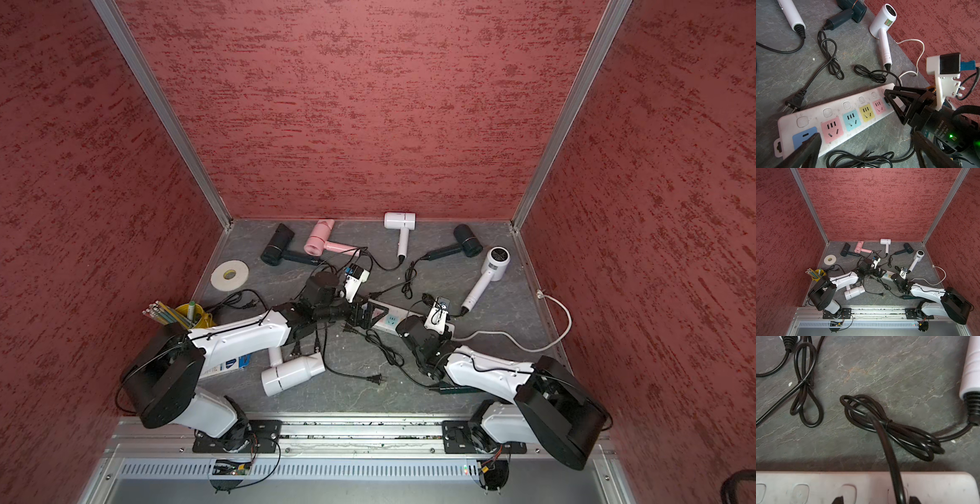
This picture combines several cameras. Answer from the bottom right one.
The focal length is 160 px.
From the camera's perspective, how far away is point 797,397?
0.700ft

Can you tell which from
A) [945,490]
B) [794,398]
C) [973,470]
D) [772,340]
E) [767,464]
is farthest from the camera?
[772,340]

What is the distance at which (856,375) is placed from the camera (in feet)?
0.76

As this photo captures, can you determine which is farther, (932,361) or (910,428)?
(932,361)

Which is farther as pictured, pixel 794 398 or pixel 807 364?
pixel 807 364

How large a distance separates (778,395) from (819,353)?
88 millimetres

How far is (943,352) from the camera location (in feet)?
0.72

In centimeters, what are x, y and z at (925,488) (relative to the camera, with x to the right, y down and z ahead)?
(4.5, 5.0, 12.3)

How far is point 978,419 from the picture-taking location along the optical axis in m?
0.15

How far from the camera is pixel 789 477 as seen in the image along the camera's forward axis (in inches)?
5.88

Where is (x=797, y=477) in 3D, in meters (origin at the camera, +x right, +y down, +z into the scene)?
(-0.063, 0.048, 0.147)

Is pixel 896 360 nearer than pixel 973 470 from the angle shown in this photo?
No

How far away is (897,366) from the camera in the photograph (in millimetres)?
224

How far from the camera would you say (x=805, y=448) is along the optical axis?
0.633ft

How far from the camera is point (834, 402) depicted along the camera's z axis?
21.6cm

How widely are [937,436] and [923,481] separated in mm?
62

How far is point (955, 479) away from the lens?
4.79 inches

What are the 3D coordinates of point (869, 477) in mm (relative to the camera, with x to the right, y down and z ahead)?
(2, 45, 135)

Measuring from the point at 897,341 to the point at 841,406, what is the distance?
0.13m

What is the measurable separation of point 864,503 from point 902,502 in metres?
0.06

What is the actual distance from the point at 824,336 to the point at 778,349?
0.289 feet

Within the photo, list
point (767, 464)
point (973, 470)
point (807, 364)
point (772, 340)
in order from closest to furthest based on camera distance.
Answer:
1. point (973, 470)
2. point (767, 464)
3. point (807, 364)
4. point (772, 340)

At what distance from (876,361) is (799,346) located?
0.11 m
